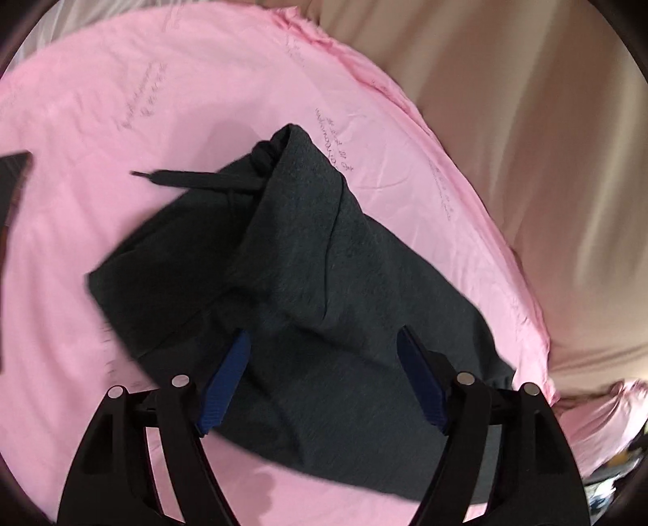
measured depth of the point at (298, 86) (centimeters): 25.0
distance the point at (203, 443) to the point at (431, 125) (centimeters): 50.7
Euclidean distance the point at (155, 289) to the point at (308, 90) (centimeters): 28.6
the point at (281, 412) z distance from camera (centimeters): 13.0
